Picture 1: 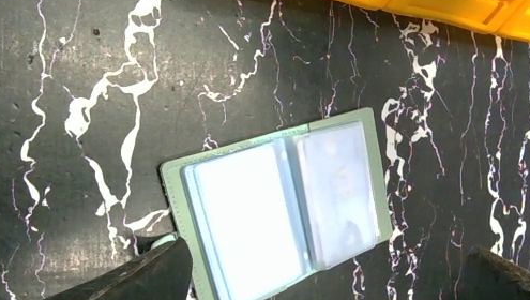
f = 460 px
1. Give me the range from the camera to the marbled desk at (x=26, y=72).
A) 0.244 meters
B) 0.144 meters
A
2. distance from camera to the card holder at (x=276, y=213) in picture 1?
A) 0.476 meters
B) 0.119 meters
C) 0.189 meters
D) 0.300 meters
D
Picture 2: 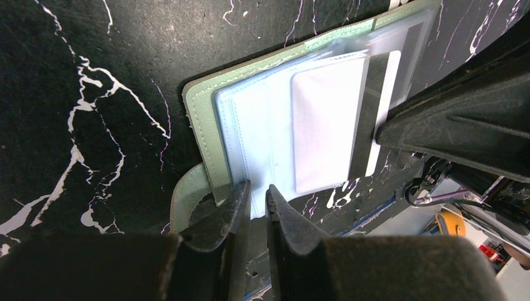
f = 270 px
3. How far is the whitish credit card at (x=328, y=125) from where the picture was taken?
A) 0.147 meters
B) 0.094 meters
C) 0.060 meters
A
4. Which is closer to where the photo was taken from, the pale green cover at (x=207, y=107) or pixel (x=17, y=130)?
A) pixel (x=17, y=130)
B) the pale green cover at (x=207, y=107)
A
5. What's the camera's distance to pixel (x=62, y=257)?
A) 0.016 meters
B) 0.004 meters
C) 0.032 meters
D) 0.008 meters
C
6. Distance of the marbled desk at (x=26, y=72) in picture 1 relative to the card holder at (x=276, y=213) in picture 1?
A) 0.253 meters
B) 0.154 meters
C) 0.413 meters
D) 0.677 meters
B
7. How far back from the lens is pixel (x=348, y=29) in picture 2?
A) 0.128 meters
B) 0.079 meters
A
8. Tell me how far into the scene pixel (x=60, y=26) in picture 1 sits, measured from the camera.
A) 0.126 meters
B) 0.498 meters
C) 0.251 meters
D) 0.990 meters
C
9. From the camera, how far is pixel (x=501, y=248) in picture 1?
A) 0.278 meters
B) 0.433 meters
B
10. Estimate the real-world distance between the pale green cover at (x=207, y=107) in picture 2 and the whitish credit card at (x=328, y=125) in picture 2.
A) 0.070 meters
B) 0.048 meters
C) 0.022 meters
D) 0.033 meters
A
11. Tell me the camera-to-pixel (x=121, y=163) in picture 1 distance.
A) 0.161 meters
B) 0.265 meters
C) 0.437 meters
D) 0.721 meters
B
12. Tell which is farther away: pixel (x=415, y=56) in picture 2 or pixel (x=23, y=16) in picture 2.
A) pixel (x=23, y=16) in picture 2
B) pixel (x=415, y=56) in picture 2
B
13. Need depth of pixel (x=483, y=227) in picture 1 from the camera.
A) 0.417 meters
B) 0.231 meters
A
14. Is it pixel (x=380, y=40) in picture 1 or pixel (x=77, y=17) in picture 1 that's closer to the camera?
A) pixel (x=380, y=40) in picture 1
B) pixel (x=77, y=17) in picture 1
B
